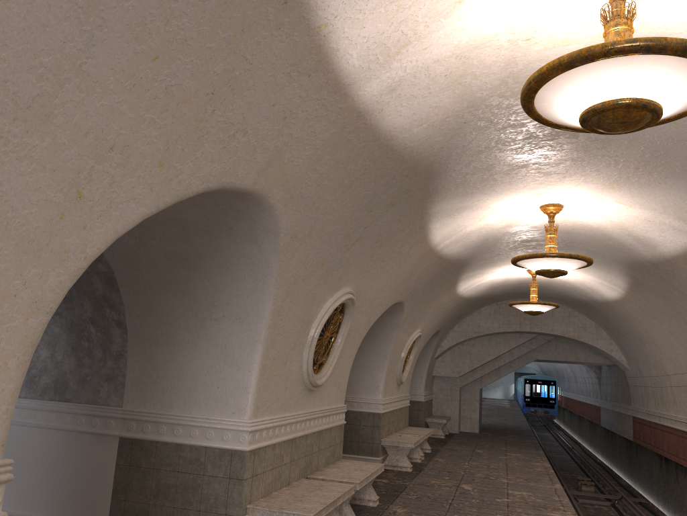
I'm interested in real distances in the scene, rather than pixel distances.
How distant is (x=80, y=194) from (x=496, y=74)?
3.03 meters

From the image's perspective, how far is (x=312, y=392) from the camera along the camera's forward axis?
272 inches

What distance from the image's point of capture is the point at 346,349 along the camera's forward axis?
7.95 metres

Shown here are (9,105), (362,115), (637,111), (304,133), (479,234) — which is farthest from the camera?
(479,234)

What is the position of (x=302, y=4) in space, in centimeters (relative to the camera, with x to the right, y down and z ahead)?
(-20, -125, 294)

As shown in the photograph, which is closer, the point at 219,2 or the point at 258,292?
the point at 219,2

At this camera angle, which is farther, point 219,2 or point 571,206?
point 571,206

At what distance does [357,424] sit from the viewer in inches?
431

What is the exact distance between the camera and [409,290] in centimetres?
954

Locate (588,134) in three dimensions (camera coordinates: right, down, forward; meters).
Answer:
(2.27, -1.14, 5.52)

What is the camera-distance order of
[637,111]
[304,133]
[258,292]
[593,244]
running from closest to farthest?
[637,111], [304,133], [258,292], [593,244]

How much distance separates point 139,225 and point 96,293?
1.15 m

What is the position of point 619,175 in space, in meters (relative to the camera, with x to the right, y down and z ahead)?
(2.96, -0.89, 6.38)

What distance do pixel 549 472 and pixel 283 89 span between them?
10633 millimetres

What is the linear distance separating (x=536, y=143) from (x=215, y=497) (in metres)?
4.39

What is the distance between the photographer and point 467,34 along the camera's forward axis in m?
3.78

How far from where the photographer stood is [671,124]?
5006 mm

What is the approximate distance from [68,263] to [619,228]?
745cm

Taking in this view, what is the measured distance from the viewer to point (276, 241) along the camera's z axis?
4.72m

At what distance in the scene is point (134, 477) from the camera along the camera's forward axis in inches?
213

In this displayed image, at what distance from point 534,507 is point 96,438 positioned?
19.6ft

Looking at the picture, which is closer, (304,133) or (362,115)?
(304,133)

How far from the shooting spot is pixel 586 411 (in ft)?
83.8
